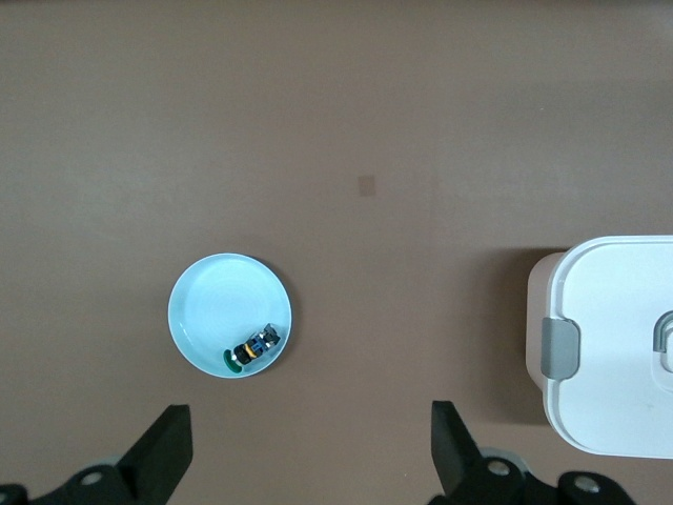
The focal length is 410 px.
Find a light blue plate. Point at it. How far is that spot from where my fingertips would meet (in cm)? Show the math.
Where the fingertips would meet: at (314, 411), depth ~ 16.4 cm
Light blue plate: at (227, 295), depth ~ 61.0 cm
Forward = object depth - fingertip depth = 61.0 - 16.4 = 44.6 cm
Right of the fingertips ~ -15.7 cm
Down from the fingertips ~ -0.5 cm
Distance = sqrt(forward**2 + right**2 + down**2) = sqrt(44.6**2 + (-15.7)**2 + (-0.5)**2) = 47.3 cm
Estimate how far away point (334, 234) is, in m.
0.60
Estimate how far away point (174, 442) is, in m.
0.13
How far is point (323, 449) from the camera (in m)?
0.61
